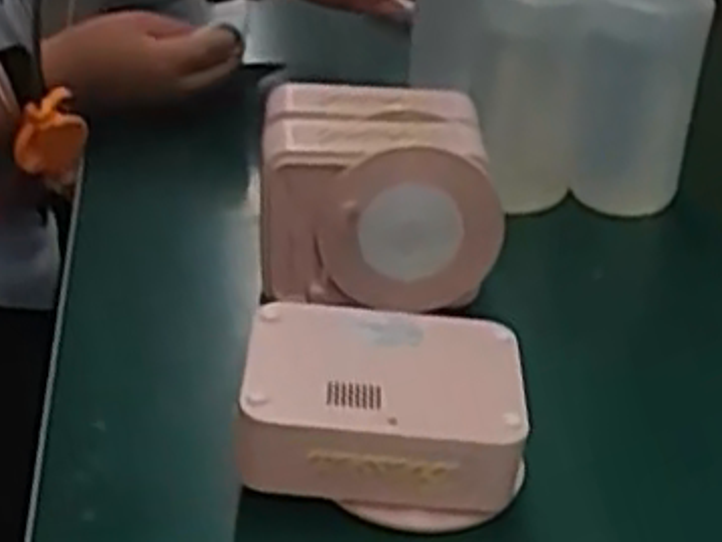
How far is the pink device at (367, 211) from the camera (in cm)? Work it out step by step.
Opposite edges: (259, 206), (502, 208)
Real size ≈ 14.2 cm
Size in pixels = √((502 - 259)² + (208 - 206)²) = 243 px
Focal length ≈ 1250 px
Distance from the camera = focal length · real size / size in pixels = 1250 · 14.2 / 243 = 73.0 cm
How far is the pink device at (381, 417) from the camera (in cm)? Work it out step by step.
Opposite edges: (235, 424), (530, 424)
Real size ≈ 14.0 cm
Size in pixels = 530 - 235 = 295 px
Distance from the camera = focal length · real size / size in pixels = 1250 · 14.0 / 295 = 59.3 cm
